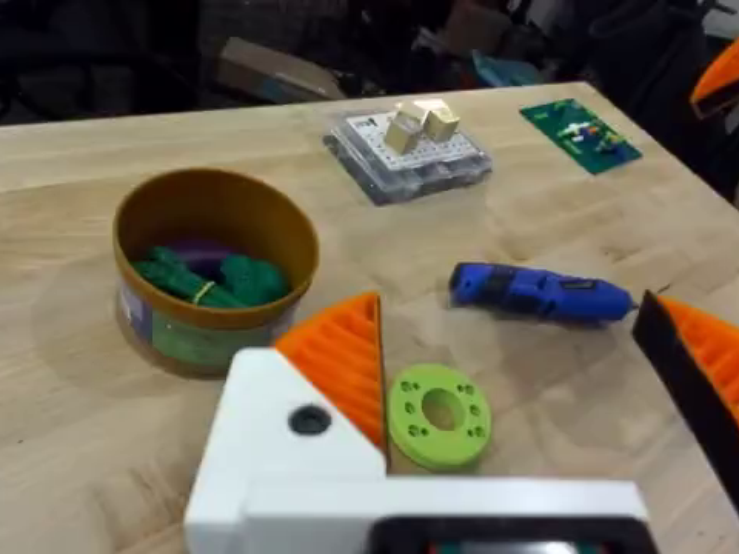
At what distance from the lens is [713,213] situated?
92.7 cm

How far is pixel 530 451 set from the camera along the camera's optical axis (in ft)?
1.58

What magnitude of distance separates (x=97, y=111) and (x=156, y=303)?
1834 millimetres

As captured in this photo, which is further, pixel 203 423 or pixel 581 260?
pixel 581 260

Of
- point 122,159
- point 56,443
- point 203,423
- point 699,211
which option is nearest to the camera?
point 56,443

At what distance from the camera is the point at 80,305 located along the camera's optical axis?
46.4 centimetres

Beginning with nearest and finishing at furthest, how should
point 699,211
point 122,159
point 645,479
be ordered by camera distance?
point 645,479 → point 122,159 → point 699,211

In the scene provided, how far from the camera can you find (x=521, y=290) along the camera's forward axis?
0.58 m

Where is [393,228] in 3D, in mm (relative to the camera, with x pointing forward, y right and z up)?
(660, 28, 57)

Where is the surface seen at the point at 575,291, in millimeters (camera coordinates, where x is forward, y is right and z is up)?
(596, 221, -16)

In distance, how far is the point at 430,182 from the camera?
696mm

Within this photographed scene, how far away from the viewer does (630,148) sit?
102.4 cm

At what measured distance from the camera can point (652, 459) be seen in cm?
51.1

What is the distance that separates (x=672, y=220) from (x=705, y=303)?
189mm

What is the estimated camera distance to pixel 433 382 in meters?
0.49

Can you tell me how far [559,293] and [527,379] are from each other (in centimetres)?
10.7

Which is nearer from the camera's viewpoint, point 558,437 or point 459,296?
point 558,437

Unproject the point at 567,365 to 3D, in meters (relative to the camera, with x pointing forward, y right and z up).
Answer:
(0.572, 0.204, -0.091)

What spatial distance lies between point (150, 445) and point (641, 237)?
27.70 inches

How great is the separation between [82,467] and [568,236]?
0.62 m

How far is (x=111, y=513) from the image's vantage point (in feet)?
1.17

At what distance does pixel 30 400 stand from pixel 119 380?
0.189ft

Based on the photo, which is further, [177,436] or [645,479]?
[645,479]
